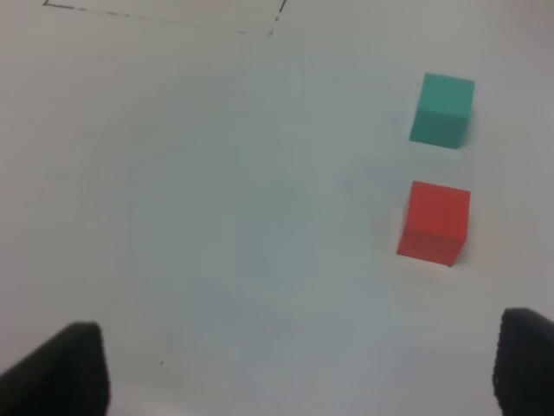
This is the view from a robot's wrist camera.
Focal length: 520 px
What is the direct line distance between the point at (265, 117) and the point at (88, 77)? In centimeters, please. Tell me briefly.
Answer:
Just about 17.4 cm.
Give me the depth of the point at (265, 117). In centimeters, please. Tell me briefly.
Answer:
About 45.5 cm.
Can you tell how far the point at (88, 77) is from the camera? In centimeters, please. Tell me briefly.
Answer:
Approximately 49.0 cm.
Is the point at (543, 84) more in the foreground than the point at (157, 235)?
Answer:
no
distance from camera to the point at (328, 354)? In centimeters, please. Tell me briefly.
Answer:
It's roughly 33.3 cm from the lens.
